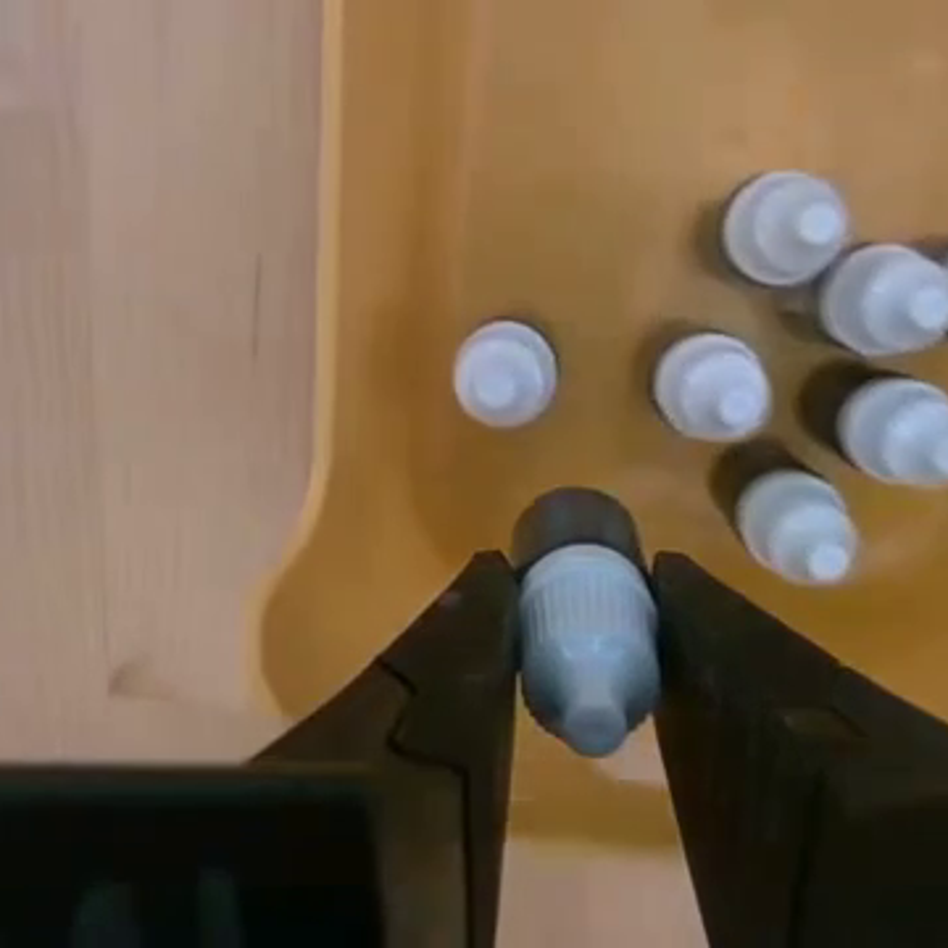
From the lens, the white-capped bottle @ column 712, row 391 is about 0.136 m away.
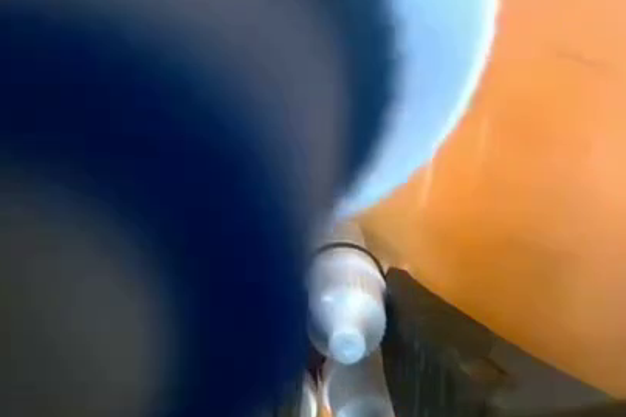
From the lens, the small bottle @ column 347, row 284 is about 0.093 m away.
